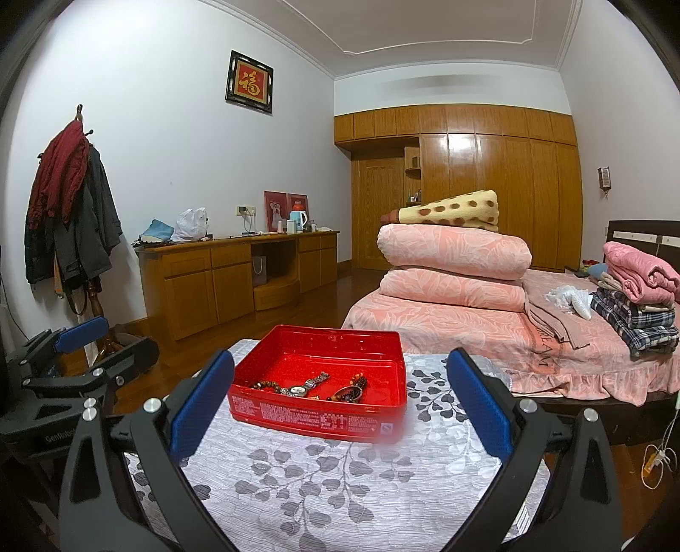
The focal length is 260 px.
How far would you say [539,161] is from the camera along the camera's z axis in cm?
236.0

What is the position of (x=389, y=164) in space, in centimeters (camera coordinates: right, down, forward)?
(75.7, -178.4, 378.2)

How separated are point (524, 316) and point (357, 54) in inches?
152.49

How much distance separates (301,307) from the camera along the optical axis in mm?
2319

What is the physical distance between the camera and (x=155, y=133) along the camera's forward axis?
55.09 inches

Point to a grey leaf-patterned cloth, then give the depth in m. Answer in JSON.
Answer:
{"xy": [323, 480], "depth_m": 0.231}

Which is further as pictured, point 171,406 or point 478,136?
point 478,136

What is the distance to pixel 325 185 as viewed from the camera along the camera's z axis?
356.7cm

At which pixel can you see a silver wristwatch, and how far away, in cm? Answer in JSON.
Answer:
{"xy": [304, 385], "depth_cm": 41.5}

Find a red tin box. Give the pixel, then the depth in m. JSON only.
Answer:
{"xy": [306, 414], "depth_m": 0.294}

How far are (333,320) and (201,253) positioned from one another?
43.69 inches

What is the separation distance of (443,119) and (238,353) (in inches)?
142.94

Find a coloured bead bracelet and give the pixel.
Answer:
[351, 389]

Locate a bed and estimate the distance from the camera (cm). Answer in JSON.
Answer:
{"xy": [531, 336], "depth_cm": 68.7}

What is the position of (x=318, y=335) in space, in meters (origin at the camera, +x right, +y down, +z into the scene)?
(-0.044, 0.114, 0.515)

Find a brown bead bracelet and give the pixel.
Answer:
(266,385)

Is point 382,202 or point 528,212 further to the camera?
point 382,202

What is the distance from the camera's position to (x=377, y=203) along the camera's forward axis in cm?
400.9

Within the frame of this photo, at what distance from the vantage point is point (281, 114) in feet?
8.468

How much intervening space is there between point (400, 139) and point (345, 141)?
84.0cm

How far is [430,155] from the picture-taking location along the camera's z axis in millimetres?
3047

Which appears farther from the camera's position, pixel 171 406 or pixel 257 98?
pixel 257 98

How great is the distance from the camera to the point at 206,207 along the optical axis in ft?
6.549
